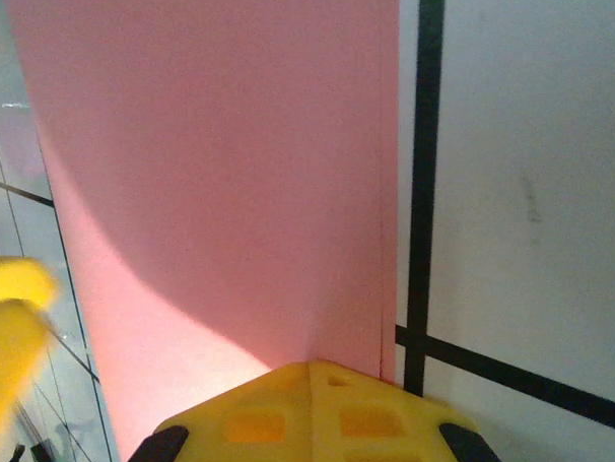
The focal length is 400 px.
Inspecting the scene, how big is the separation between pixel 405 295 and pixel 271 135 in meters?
0.039

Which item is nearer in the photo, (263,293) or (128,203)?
(263,293)

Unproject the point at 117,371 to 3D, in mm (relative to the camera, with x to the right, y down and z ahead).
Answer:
(-87, 64, 180)

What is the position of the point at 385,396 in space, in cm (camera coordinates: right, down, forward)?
(1.4, 3.0, 7.2)

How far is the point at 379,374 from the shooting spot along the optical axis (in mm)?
76

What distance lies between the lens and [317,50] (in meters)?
0.065

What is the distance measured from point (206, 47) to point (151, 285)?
3.18 inches

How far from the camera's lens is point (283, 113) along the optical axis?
0.074 meters

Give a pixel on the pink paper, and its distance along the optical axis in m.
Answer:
(211, 170), 0.093 m

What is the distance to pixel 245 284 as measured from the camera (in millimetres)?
95

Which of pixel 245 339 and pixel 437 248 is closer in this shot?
pixel 437 248

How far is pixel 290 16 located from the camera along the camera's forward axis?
2.65 inches

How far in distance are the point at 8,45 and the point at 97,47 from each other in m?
0.097

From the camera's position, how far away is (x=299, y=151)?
7.3 cm

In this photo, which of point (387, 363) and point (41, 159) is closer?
point (387, 363)

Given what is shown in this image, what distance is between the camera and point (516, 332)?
0.184ft

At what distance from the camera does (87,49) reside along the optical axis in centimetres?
12.2

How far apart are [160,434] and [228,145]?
0.056 metres
